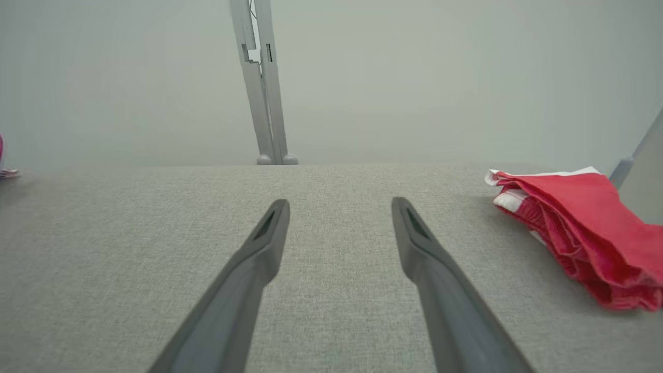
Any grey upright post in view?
Yes
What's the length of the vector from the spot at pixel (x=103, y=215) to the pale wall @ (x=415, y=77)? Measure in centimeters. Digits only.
60.8
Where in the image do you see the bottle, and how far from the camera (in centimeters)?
No bottle visible
